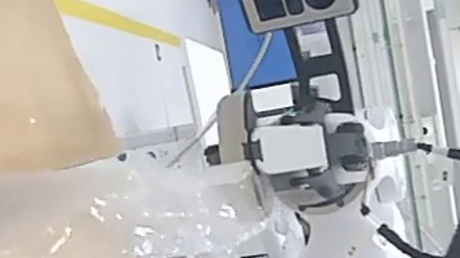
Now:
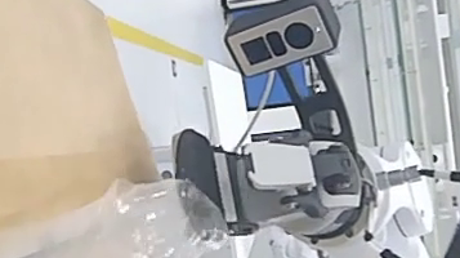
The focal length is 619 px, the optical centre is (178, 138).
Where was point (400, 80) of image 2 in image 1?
[386, 54]
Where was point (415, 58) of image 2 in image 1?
[401, 32]
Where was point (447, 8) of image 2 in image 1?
out of view
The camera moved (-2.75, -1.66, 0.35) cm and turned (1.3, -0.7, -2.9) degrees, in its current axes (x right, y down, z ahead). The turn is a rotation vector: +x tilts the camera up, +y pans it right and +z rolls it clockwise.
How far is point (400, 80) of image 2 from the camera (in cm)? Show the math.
In image 1: (386, 54)
Lens distortion: small
Without the rotation = (386, 54) rotated by (-1.3, 0.7, 2.9) degrees = (398, 79)
Disparity in x = 398 − 400 = -2 px, too small to triangulate
Depth by eye ≈ 715.1 cm
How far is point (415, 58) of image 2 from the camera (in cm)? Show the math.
In image 1: (401, 32)
Lens distortion: small
Without the rotation = (401, 32) rotated by (-1.3, 0.7, 2.9) degrees = (414, 58)
Disparity in x = 414 − 415 = -1 px, too small to triangulate
Depth by eye ≈ 706.2 cm
